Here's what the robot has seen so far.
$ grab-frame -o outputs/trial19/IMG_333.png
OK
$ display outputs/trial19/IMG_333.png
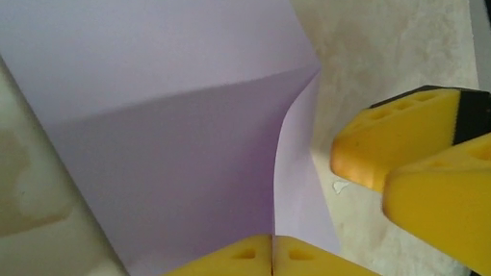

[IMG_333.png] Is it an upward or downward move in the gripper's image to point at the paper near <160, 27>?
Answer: up
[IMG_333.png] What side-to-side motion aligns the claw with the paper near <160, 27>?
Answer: left by 3.4 cm
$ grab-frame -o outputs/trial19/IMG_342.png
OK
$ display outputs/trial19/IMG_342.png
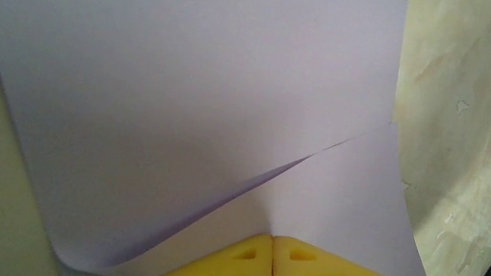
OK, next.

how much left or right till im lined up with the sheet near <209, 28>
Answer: left by 1.1 cm
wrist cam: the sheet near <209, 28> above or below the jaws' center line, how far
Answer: up by 5.7 cm
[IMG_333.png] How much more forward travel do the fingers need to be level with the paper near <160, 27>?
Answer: 4.6 cm
